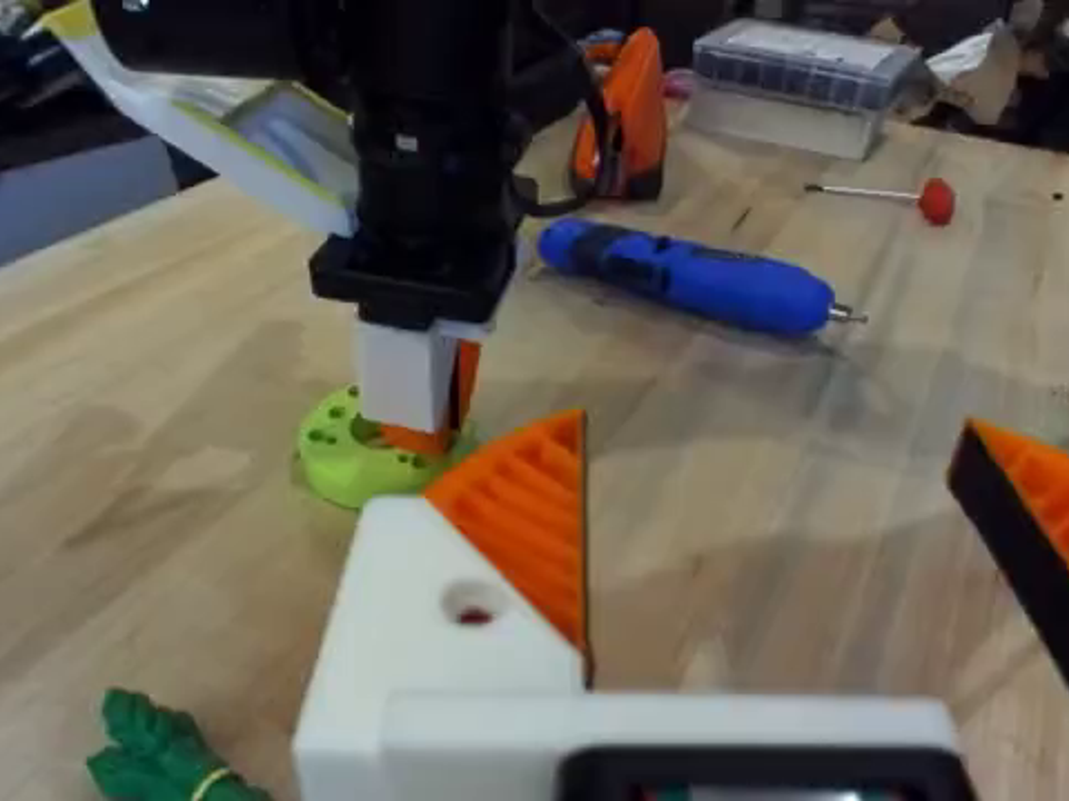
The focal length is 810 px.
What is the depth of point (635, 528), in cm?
39.3
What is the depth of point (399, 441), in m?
0.389
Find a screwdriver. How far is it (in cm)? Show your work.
Position in the image: (687, 272)
Endpoints: (538, 246), (849, 314)
Span in pixels = sqrt((849 - 538)**2 + (314 - 246)**2) = 318 px
Real span ~ 21.6 cm
Distance = focal length * real span / span in pixels = 810 * 21.6 / 318 = 55.0 cm
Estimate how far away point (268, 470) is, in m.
0.413
